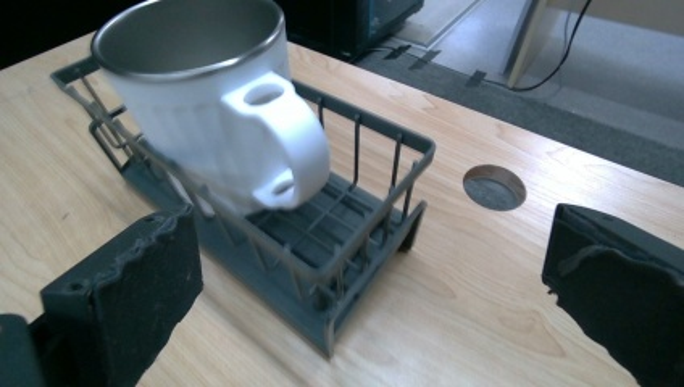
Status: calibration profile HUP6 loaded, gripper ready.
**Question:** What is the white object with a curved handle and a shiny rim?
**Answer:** A mug

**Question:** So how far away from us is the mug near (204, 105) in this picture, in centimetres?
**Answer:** Looks like 15.3 cm.

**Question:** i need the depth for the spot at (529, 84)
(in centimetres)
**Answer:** That's 140.2 cm.

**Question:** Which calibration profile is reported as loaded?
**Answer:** The loaded calibration profile is HUP6.

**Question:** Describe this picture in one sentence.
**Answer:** A white mug with a metallic rim sits tilted in a dark grey rack on a pale wood-look table, with two black gripper fingers in the foreground.

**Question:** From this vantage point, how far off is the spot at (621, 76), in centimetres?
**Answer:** Roughly 141.5 cm.

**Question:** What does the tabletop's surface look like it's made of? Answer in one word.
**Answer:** Wood

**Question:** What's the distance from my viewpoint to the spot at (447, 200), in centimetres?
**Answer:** Around 27.7 cm.

